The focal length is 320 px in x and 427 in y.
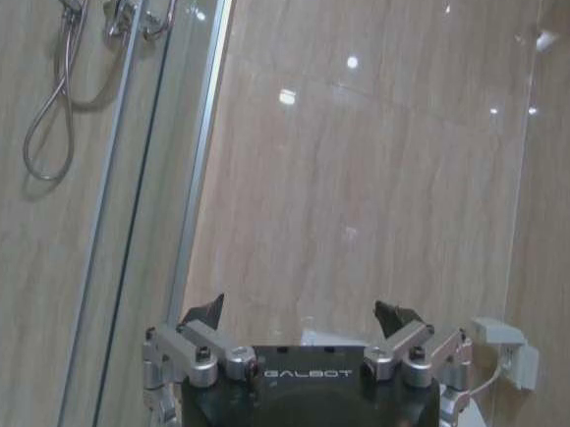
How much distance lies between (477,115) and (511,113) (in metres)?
0.12

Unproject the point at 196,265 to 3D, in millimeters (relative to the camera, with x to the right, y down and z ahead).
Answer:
(-276, 122, 996)

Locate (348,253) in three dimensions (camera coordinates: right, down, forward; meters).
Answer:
(0.204, 0.097, 1.018)

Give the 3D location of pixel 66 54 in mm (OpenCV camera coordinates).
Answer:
(-655, -358, 954)

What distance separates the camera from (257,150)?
3.373ft

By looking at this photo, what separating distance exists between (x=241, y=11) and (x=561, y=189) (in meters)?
1.05

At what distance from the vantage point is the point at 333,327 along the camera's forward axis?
99.9cm

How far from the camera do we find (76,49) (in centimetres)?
98.4

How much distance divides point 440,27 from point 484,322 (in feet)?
2.42

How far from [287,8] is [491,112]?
0.74 meters

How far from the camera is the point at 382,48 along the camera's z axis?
104.8 centimetres

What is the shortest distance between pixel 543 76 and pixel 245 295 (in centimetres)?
111.5

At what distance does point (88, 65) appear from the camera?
3.222 feet

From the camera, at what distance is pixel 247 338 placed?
98.3 centimetres

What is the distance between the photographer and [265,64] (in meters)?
1.03

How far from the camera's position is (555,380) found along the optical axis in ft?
2.72

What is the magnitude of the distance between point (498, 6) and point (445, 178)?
19.05 inches

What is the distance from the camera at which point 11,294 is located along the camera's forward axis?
0.92 meters
